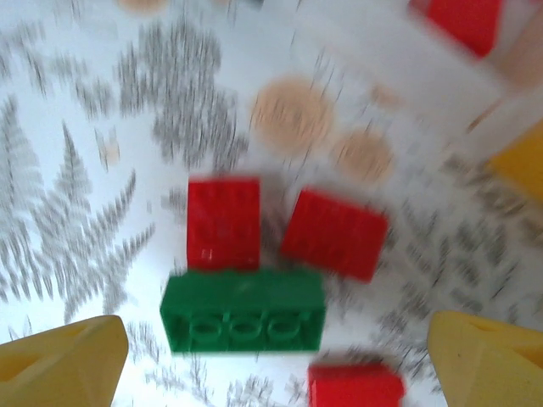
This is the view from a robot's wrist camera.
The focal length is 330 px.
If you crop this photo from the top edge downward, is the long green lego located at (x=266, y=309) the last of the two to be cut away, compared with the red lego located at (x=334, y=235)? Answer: Yes
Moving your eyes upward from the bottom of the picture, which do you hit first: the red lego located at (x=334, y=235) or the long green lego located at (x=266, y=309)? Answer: The long green lego
